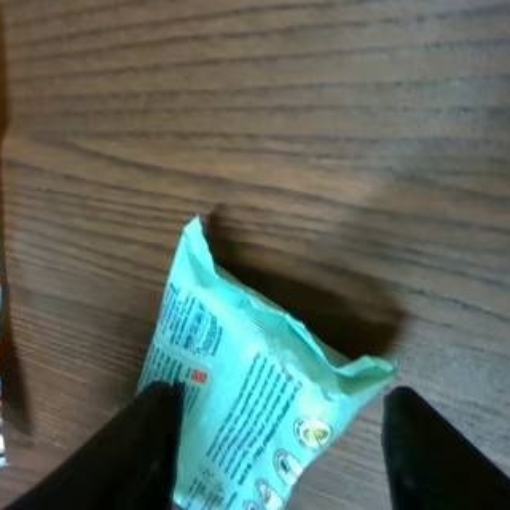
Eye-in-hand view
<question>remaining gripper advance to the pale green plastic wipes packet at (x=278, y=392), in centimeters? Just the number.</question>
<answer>5.1</answer>
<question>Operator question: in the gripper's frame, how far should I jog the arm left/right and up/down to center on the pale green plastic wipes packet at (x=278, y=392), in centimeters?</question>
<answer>0.3 left, 4.4 down</answer>
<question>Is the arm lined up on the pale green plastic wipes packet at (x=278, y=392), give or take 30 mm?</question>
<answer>no</answer>
